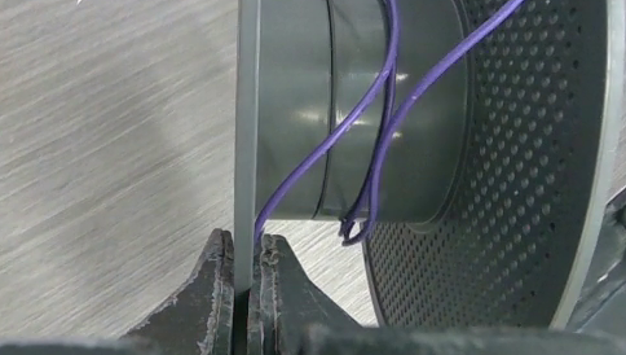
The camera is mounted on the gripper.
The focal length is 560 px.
Seen from the camera, point (273, 121) lies at a depth of 0.161 m.
From the lens, point (98, 192) is about 0.373 m away.
From where the picture was taken, point (133, 297) is about 0.366 m away.
The estimated depth of point (576, 79) from the camera is 0.128 m.
Between point (118, 77) and point (358, 22), the one closer to the camera is point (358, 22).
Point (488, 143) has a depth from the camera of 0.159 m.
Straight-line distance, point (133, 297) to point (358, 22): 0.269 m.
